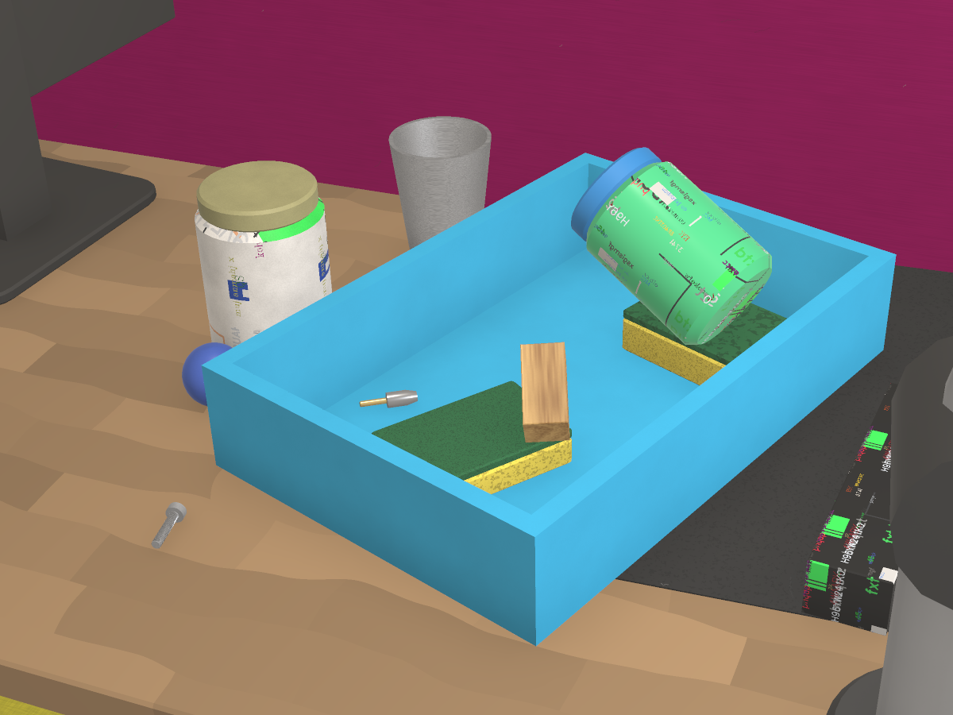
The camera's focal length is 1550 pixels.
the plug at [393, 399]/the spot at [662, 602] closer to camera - the spot at [662, 602]
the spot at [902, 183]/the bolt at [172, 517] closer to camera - the bolt at [172, 517]
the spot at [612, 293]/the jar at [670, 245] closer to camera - the jar at [670, 245]
